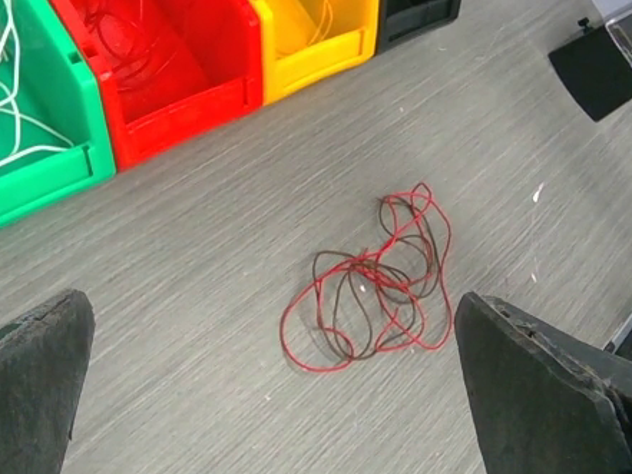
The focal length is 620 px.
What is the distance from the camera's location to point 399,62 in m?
0.570

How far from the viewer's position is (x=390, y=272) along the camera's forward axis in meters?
0.497

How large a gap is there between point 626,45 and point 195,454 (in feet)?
1.846

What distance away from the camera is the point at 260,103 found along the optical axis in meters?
0.442

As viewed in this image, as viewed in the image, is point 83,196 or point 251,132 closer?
point 83,196

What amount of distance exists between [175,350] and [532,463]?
1.047 ft

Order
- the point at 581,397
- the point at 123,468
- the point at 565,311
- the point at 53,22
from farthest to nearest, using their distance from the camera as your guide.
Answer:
the point at 565,311
the point at 123,468
the point at 53,22
the point at 581,397

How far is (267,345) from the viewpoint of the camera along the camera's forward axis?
0.430 metres

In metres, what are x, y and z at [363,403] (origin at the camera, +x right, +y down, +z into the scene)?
(0.034, 0.120, 0.453)

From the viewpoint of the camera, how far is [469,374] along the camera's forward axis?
0.142m

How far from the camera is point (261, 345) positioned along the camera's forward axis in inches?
16.83

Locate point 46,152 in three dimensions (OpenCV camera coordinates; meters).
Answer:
(-0.173, -0.054, 0.390)

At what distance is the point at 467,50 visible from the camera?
61.9cm

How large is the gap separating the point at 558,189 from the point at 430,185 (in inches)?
6.42

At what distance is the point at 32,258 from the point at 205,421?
0.149 metres

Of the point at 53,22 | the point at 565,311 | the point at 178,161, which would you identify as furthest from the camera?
the point at 565,311

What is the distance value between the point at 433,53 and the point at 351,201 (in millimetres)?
196

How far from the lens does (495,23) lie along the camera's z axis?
65.4 cm

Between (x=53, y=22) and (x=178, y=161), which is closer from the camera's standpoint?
(x=53, y=22)

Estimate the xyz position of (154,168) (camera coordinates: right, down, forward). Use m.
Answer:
(-0.113, -0.048, 0.427)

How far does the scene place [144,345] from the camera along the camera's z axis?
0.389 meters

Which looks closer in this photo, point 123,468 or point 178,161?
point 123,468

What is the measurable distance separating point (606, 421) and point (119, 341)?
0.342m
